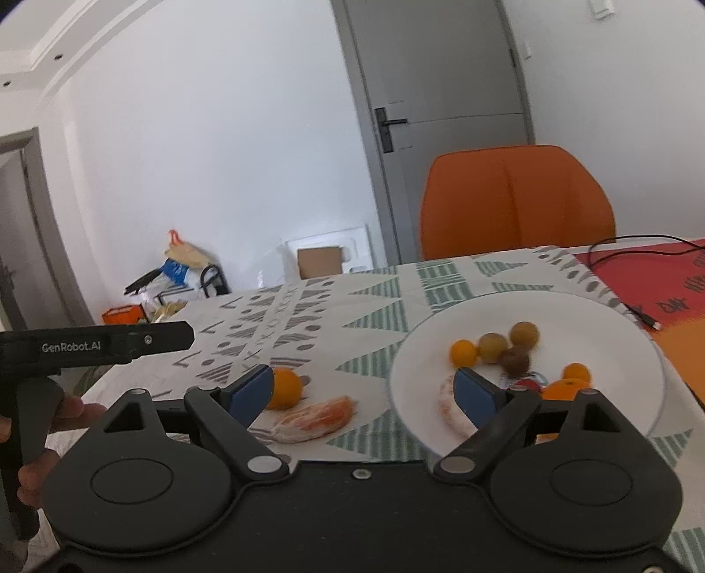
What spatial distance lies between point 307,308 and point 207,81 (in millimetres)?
1739

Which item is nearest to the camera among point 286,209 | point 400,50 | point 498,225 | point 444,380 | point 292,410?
point 444,380

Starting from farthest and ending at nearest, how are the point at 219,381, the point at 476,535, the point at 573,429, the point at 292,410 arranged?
the point at 219,381 → the point at 292,410 → the point at 573,429 → the point at 476,535

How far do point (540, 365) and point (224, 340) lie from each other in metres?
0.370

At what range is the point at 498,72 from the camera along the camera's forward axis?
4.206 ft

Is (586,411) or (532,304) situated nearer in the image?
(586,411)

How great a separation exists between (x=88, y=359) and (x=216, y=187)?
1.823 meters

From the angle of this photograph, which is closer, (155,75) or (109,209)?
(155,75)

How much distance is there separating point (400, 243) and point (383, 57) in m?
0.982

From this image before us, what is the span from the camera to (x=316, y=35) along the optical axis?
129.3 centimetres

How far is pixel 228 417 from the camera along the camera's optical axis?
7.3 cm

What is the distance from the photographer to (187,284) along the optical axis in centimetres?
168.5

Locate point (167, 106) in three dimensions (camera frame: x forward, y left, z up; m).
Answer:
(1.483, 1.161, 1.101)

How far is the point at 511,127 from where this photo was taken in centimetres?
139.3

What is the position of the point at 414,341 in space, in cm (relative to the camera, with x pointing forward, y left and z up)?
(26.4, -4.3, -4.1)

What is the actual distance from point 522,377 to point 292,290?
1.259 ft

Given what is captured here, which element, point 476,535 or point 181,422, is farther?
point 181,422

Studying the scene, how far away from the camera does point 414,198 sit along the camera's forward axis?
1.606 meters

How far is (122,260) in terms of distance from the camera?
1932 mm

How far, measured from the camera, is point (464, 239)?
2.212ft

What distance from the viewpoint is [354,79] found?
1.380 m

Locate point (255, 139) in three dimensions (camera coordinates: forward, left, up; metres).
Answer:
(1.556, 0.569, 0.811)

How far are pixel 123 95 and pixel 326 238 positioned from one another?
1724 millimetres
